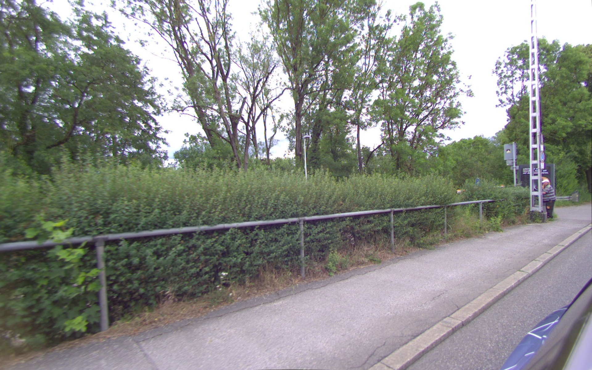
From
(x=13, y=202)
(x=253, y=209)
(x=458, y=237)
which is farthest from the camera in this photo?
(x=458, y=237)

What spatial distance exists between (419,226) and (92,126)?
61.0 ft

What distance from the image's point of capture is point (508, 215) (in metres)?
11.0

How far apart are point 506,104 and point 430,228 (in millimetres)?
30825

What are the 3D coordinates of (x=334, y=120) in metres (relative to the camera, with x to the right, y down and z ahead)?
(3.14, -4.30, 22.56)

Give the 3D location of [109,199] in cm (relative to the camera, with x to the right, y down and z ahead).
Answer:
(-187, 18, 314)

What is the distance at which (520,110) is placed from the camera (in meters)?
28.6

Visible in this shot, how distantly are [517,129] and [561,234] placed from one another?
2209cm

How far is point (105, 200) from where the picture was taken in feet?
10.1

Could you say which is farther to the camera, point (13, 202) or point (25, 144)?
point (25, 144)

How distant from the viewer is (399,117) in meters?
29.2

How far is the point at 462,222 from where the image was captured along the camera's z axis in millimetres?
8606

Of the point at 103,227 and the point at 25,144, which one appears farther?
the point at 25,144

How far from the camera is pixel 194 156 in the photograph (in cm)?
1818

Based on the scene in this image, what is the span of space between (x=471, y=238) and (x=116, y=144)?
21021 millimetres

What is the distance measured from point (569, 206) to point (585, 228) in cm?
1469

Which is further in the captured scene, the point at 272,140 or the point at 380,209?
the point at 272,140

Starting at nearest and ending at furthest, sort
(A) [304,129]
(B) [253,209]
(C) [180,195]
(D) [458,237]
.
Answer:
(C) [180,195] → (B) [253,209] → (D) [458,237] → (A) [304,129]

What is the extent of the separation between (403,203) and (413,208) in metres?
0.77

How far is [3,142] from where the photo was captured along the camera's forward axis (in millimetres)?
15585

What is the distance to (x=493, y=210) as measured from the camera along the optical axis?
10.4 meters

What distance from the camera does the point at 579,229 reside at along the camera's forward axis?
31.8 feet

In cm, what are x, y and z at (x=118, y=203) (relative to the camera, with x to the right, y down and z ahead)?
(-176, 21, 310)
